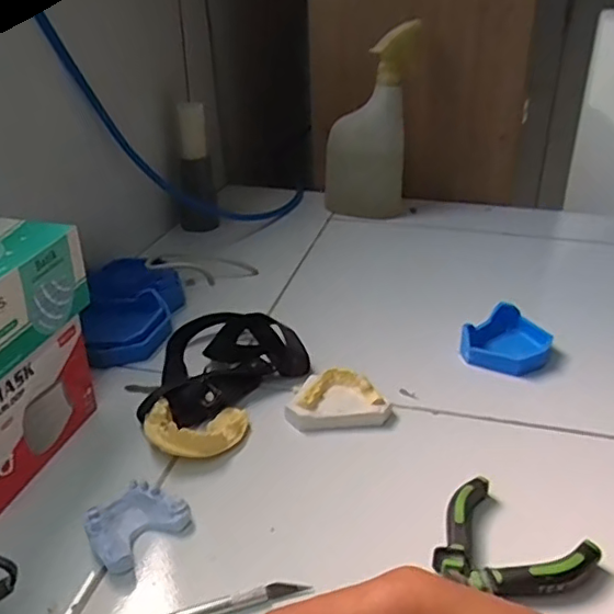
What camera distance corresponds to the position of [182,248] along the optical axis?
2.642ft

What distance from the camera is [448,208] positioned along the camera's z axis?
0.87 metres

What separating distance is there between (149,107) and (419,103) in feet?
1.14

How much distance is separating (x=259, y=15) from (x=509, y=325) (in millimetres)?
522

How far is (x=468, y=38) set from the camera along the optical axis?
77.5 cm

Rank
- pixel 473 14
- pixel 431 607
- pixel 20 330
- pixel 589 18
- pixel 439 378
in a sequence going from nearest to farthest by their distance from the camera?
pixel 431 607
pixel 20 330
pixel 473 14
pixel 439 378
pixel 589 18

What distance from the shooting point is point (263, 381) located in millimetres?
522

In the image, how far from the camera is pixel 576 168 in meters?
1.59

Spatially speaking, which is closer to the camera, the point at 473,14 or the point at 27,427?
the point at 27,427

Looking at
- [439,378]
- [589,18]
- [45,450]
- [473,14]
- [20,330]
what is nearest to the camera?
[20,330]

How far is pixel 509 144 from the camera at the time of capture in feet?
2.69

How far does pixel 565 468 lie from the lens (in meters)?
0.43

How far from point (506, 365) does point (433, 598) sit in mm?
342

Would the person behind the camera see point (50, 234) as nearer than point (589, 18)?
Yes

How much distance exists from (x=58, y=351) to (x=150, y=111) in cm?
43.5

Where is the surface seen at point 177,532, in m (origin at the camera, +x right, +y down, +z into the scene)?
(-0.078, 0.136, 0.381)

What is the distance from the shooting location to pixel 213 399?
0.47 m

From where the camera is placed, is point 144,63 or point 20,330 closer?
point 20,330

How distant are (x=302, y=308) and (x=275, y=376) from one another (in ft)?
1.31

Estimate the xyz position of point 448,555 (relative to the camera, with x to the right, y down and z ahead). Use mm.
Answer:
(78, 137, 348)

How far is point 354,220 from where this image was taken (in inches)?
33.93

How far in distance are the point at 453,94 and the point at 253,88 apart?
0.881 ft

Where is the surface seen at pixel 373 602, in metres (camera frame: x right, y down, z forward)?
(0.021, 0.096, 0.204)
